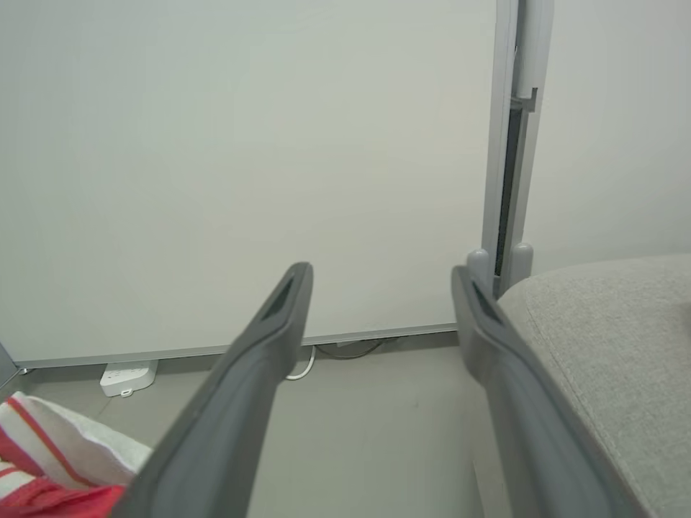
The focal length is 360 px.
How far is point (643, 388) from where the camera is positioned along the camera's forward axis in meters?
0.200

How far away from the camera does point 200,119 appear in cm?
51.7

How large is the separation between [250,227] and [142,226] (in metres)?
0.171

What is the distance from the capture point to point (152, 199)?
1.889 ft

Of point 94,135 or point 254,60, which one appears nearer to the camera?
point 254,60

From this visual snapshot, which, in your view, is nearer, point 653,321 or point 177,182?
point 653,321

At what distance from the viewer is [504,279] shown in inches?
25.19

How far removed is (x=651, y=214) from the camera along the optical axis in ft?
1.850

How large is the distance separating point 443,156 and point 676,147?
15.45 inches

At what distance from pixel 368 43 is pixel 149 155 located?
13.92 inches

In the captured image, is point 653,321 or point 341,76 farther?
point 341,76

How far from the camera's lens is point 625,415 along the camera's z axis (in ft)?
0.635

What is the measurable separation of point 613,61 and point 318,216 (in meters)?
0.496

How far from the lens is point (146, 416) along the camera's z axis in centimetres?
68.7

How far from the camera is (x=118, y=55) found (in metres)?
0.482

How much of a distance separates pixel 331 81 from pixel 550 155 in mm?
356

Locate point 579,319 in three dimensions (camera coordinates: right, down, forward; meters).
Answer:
(0.193, 0.051, 0.271)

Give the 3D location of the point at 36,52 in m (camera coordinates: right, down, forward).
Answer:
(-0.408, -0.273, 0.483)

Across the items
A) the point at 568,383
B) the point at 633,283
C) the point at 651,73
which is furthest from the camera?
the point at 651,73

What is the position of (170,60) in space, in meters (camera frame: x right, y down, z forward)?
(-0.231, -0.263, 0.483)

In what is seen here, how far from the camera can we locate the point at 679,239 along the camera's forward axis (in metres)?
0.584

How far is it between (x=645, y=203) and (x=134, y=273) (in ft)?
2.938

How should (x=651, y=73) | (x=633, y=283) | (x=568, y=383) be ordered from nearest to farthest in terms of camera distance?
(x=568, y=383) < (x=633, y=283) < (x=651, y=73)
